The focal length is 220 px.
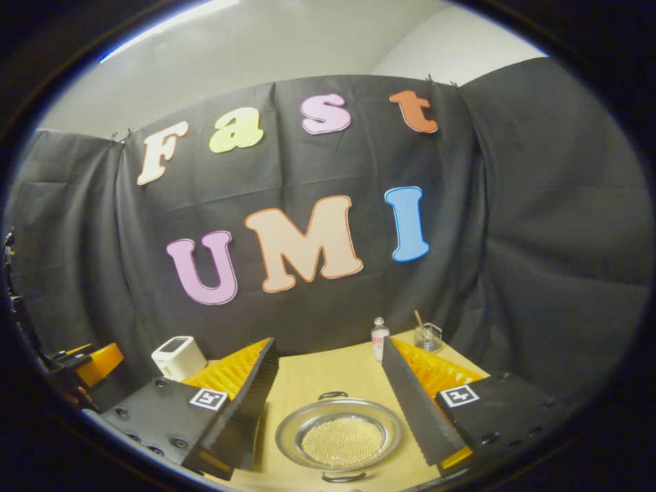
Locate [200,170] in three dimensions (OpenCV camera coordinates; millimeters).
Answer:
(-454, -309, 645)

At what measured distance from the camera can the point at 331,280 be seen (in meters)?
0.759

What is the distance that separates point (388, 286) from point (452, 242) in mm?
332

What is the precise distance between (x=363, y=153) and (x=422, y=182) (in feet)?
0.861

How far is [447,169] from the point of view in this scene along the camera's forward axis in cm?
78.0

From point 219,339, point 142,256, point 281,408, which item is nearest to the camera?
point 281,408

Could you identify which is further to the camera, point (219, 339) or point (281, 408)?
point (219, 339)

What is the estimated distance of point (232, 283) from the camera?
70.6 cm

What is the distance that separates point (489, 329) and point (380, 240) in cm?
75.1

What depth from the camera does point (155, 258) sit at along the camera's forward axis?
2.033 feet

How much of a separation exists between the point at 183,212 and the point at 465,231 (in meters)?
1.103

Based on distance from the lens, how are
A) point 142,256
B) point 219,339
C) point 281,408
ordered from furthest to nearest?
point 219,339 > point 142,256 > point 281,408

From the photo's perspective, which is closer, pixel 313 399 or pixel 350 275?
pixel 313 399

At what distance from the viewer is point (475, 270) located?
80.5cm

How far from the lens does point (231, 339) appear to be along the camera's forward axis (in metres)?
0.713

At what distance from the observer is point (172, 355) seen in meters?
0.527

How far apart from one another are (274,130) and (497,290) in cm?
117.2

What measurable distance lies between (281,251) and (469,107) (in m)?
1.165

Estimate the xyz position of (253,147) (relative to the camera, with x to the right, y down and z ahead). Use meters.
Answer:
(-0.267, -0.402, 0.681)

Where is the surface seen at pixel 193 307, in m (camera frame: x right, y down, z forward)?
(-0.498, 0.254, 0.668)

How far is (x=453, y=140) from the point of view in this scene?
29.64 inches

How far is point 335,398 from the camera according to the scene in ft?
1.602
